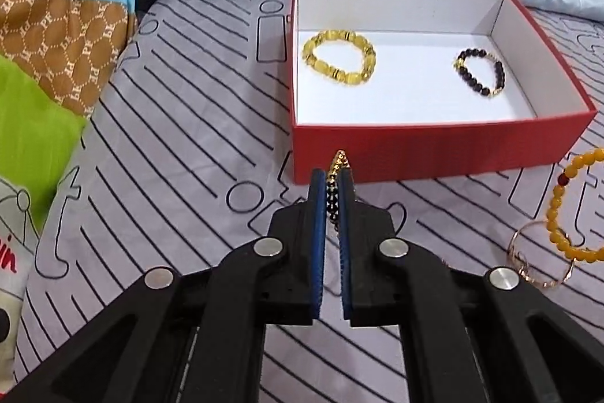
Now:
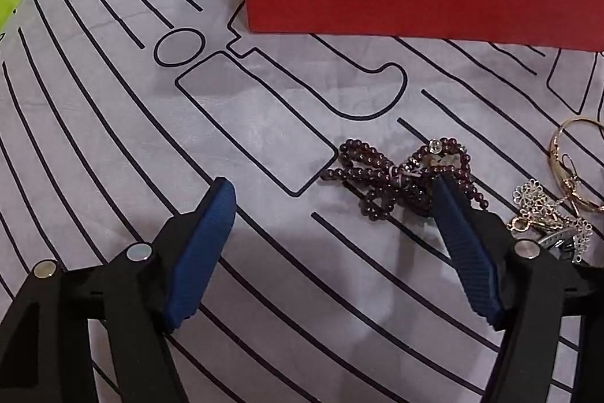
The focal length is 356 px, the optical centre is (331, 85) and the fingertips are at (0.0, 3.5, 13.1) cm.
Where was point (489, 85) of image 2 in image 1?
[464, 210]
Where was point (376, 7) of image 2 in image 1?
[385, 166]
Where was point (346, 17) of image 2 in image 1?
[364, 173]
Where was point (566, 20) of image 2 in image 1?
[525, 153]
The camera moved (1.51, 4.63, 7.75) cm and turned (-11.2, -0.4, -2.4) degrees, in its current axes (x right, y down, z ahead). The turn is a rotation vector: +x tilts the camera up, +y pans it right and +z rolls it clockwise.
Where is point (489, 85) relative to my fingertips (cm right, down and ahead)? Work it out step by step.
Same point in image 1: (464, 210)
Lens distortion: too large to triangulate
Depth ≈ 16.7 cm
Right of the camera ≈ 8.0 cm
Down from the camera ≈ 0.0 cm
From the fingertips = (right, down, depth) - fingertips = (8.0, 0.0, 16.7) - (0.0, 3.5, 13.1) = (8.0, -3.5, 3.6) cm
Would the fingertips close on that exact spot? no
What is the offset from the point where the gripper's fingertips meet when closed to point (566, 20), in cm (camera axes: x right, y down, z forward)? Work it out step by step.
Same point in image 1: (525, 153)
Lens distortion: too large to triangulate
Depth ≈ 16.5 cm
Right of the camera ≈ 13.1 cm
Down from the camera ≈ -3.6 cm
From the fingertips = (right, down, depth) - fingertips = (13.1, -3.6, 16.5) - (0.0, 3.5, 13.1) = (13.1, -7.1, 3.4) cm
Would the fingertips close on that exact spot? no
